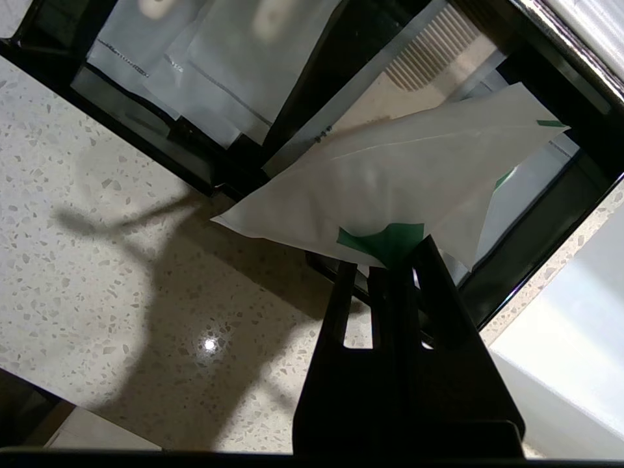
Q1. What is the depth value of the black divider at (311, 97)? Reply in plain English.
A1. From the viewpoint of this photo, the black divider at (311, 97) is 18.4 centimetres away.

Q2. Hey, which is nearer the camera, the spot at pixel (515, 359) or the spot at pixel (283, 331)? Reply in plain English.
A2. The nearer to the camera, of the spot at pixel (515, 359) and the spot at pixel (283, 331), is the spot at pixel (283, 331).

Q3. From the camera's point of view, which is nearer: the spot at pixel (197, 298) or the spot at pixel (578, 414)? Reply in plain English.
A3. Of the spot at pixel (197, 298) and the spot at pixel (578, 414), the lower depth value goes to the spot at pixel (197, 298).

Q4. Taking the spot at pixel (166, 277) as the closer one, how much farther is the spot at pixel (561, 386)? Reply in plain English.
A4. The spot at pixel (561, 386) is farther from the camera than the spot at pixel (166, 277) by 16.5 centimetres.

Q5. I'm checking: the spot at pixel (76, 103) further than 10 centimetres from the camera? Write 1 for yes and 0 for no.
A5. 1

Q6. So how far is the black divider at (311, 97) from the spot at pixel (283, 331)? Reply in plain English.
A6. The distance separating the black divider at (311, 97) and the spot at pixel (283, 331) is roughly 12.6 centimetres.

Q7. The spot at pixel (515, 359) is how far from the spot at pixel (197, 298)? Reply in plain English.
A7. The spot at pixel (197, 298) and the spot at pixel (515, 359) sit about 30.6 centimetres from each other.

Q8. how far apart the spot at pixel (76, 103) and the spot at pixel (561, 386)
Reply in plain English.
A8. From the spot at pixel (76, 103) to the spot at pixel (561, 386) it is 45.2 centimetres.

